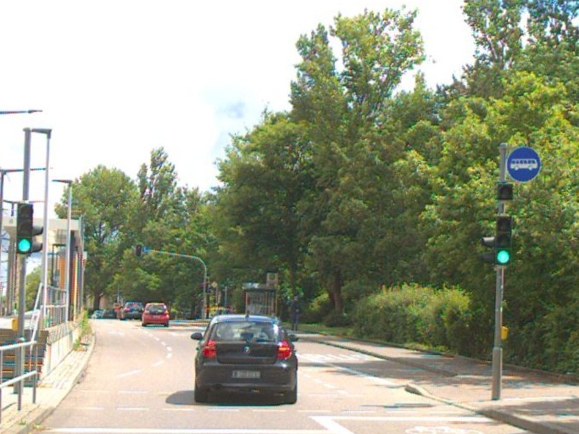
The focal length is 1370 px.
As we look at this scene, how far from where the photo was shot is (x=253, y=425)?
18.1m

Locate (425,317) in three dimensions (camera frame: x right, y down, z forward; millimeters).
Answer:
(5144, 3615, 51696)

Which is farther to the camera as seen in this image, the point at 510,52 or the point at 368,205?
the point at 510,52

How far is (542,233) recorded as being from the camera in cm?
3087

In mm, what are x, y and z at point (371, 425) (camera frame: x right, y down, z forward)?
(1113, 2680, 18393)

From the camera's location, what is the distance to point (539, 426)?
711 inches

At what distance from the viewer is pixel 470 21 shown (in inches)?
3058

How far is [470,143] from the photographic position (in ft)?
118

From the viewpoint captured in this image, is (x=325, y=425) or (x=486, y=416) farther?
(x=486, y=416)

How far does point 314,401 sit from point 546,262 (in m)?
11.3

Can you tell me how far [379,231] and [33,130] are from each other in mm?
41726

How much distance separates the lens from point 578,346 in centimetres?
2995

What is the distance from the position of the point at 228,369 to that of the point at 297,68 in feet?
196

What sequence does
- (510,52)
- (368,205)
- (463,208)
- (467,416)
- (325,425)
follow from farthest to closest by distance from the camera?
(510,52), (368,205), (463,208), (467,416), (325,425)

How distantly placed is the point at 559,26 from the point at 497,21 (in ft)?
16.9

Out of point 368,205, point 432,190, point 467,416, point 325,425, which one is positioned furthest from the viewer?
point 368,205

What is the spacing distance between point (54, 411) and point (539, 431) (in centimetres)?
684

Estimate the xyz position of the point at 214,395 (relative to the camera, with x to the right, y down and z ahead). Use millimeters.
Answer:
(-1207, 2760, 22049)

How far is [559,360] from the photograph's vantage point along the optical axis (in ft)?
105

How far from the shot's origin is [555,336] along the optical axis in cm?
3193

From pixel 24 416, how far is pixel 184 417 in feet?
8.49

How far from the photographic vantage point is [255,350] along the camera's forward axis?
21.5 metres

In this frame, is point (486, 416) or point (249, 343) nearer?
point (486, 416)
